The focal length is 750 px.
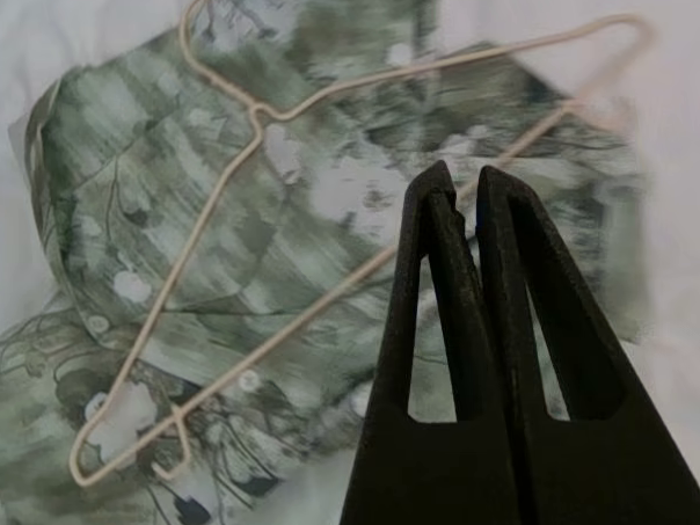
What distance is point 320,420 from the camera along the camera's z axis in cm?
42.0

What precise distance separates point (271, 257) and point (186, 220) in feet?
0.199

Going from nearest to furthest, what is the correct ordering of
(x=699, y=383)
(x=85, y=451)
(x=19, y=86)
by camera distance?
(x=699, y=383), (x=85, y=451), (x=19, y=86)

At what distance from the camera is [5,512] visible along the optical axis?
0.419 metres

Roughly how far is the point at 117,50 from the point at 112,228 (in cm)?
14.4

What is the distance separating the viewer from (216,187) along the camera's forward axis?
451mm

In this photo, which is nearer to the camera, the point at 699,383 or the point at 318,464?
the point at 699,383

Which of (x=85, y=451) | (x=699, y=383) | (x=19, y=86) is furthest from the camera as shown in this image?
(x=19, y=86)

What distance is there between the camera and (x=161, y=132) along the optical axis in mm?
467

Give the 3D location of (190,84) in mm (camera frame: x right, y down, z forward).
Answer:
(-100, -114, 472)

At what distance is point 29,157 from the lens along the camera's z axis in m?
0.479

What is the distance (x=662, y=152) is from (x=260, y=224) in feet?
0.771

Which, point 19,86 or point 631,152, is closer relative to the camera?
point 631,152

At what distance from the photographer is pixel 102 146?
0.468 m

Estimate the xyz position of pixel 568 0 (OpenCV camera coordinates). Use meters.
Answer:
(0.132, -0.158, 0.428)

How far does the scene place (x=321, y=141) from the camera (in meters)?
0.437

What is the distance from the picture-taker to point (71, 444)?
0.444 m

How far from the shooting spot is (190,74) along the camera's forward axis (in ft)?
1.554

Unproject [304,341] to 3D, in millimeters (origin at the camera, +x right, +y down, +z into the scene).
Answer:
(-24, 43, 416)

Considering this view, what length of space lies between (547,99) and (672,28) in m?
0.086

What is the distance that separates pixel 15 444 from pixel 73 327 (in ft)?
0.235

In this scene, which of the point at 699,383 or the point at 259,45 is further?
the point at 259,45

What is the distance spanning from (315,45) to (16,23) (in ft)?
0.799
